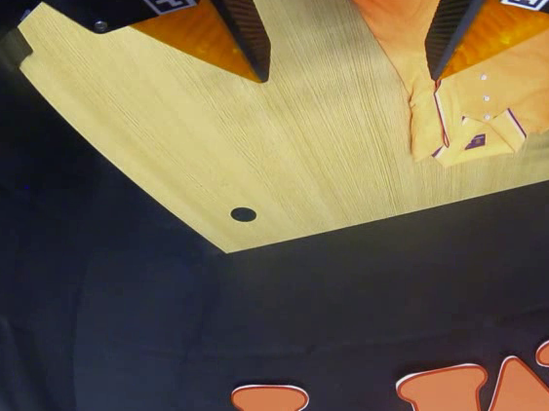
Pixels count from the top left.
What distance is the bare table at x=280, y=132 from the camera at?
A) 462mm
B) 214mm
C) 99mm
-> A
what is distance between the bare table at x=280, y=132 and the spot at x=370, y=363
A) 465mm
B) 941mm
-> A
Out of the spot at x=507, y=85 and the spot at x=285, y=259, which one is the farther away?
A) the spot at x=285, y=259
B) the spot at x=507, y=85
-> A
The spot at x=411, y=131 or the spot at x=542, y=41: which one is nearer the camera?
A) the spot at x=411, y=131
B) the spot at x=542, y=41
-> B
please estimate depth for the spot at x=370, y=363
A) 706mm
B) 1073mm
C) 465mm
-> C
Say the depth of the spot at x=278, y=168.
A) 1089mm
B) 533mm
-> B
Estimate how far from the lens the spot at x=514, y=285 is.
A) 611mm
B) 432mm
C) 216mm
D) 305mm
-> B
